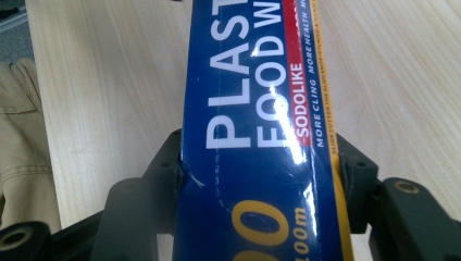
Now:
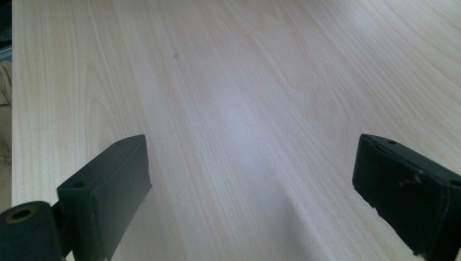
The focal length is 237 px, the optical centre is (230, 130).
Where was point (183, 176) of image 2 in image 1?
hidden
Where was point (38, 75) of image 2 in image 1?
[65, 88]
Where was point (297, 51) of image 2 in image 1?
[340, 63]
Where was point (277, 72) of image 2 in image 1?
hidden
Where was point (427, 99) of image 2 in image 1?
out of view
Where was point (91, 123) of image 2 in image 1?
[126, 145]
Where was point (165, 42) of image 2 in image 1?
hidden
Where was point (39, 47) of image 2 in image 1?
[61, 54]
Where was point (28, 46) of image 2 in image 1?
[50, 53]
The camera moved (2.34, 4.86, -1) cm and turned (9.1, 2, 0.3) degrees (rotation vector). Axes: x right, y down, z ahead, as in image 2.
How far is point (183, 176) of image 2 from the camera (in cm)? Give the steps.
Match in image 1: hidden, so can't triangulate
Depth by eye ~ 17.3 cm
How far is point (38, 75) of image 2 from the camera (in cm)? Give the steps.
Match in image 1: (65, 88)
Lens distortion: small
Without the rotation = (65, 88) rotated by (-9.1, -2, -0.3) degrees = (55, 126)
Parallax in y = 126 - 75 = 51 px
Pixels from centre = 126 - 130 = -4 px
Depth = (focal length * move down - pixels from centre * move ahead) / parallax = (237 * 4.86 - (-4) * (-1)) / 51 = (1151.82 - 4) / 51 = 1147.82 / 51 = 22.5 cm
